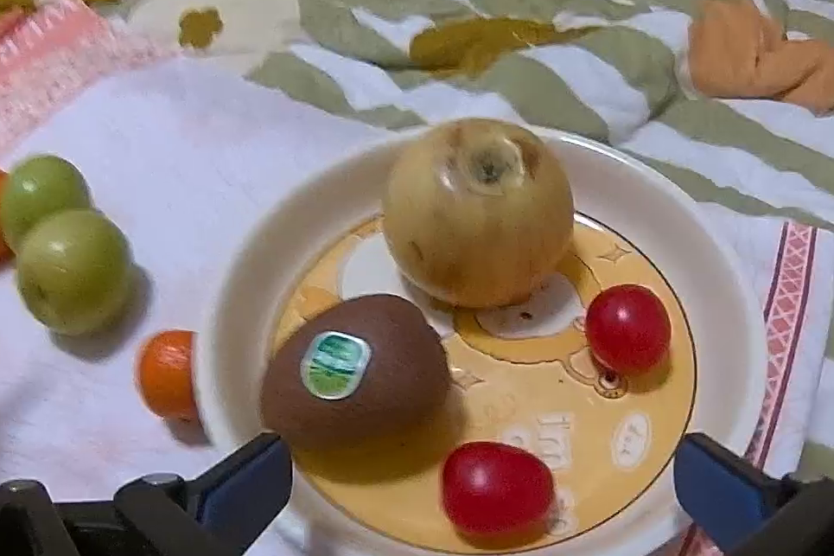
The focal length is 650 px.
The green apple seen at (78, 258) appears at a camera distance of 22.6 centimeters.
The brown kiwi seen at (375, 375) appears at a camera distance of 18.6 centimeters.
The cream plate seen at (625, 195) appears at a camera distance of 27.1 centimeters.
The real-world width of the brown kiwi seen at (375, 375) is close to 6.1 centimeters.
